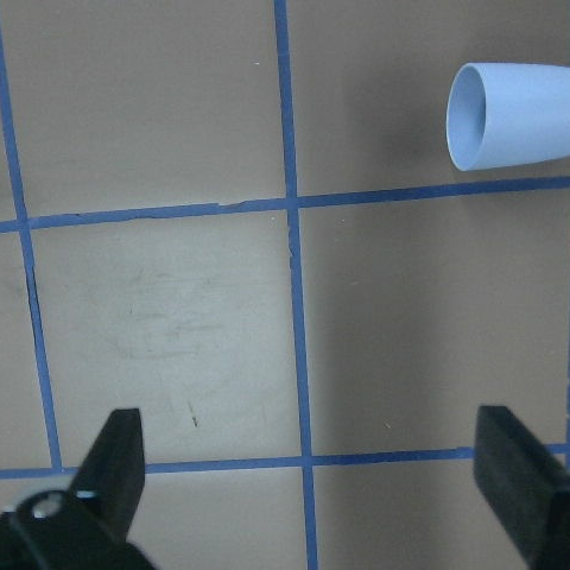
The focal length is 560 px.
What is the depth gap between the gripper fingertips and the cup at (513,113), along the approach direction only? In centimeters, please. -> 26.0 cm
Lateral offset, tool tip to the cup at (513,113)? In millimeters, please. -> right by 154 mm
